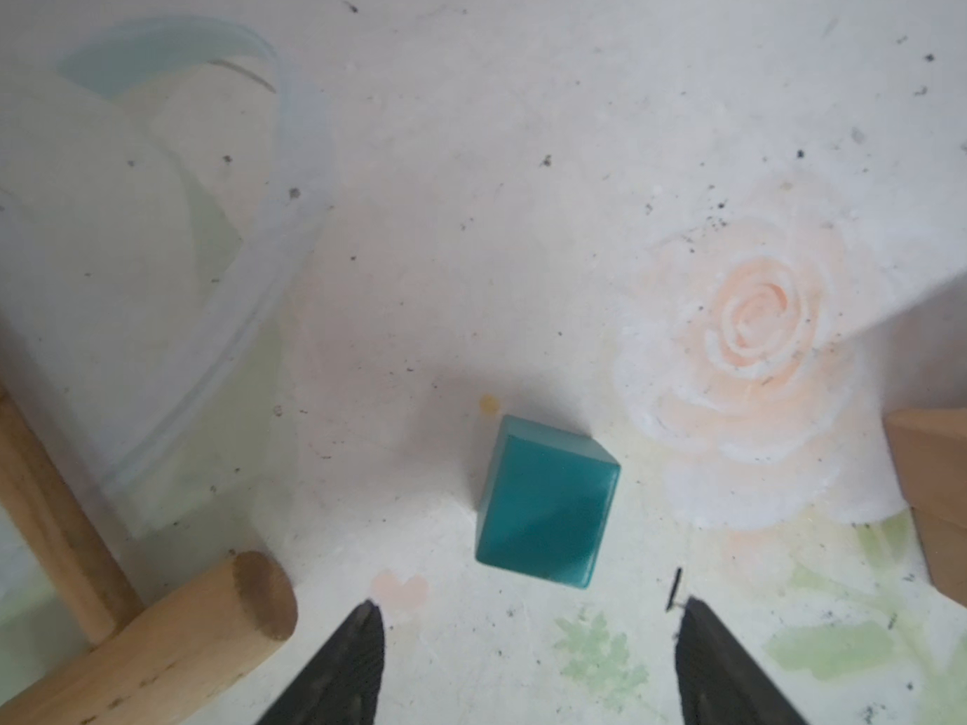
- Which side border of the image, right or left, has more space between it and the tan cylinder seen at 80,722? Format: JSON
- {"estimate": "right"}
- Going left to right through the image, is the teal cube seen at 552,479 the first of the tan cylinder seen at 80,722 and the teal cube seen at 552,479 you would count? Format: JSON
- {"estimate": "no"}
